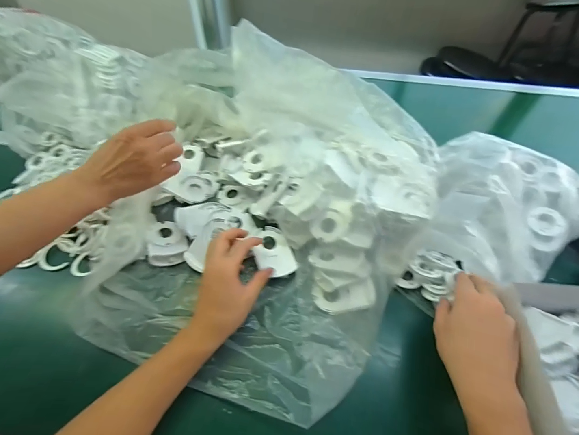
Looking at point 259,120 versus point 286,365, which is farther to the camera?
point 259,120

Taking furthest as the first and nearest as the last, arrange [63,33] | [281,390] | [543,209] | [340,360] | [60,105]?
[63,33] → [60,105] → [543,209] → [340,360] → [281,390]

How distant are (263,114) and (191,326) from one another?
0.368 m

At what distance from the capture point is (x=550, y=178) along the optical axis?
1.418 feet

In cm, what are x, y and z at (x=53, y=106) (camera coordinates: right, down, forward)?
(-45.8, -21.5, 54.2)

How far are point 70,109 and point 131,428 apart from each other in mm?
557

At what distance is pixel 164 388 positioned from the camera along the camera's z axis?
298 mm

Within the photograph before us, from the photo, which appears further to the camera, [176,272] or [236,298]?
[176,272]

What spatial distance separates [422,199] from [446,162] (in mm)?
89

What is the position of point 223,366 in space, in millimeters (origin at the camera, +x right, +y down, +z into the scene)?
(-83, 186, 356)

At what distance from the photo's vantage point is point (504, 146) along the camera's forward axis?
1.422 feet

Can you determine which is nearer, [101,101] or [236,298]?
[236,298]

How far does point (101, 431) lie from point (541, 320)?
0.492 meters

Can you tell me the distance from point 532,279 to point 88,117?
78.8 cm

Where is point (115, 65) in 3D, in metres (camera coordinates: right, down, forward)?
(-0.372, -0.325, 0.601)

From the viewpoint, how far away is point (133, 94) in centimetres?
60.3

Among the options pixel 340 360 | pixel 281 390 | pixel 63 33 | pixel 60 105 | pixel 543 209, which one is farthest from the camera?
pixel 63 33

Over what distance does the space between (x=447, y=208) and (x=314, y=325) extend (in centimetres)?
24.7

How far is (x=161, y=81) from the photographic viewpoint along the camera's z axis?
0.592 m

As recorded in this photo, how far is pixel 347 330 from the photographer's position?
384mm

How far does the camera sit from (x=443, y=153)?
484 millimetres

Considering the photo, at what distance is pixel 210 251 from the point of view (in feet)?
1.278

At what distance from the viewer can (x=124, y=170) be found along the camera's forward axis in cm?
33.7
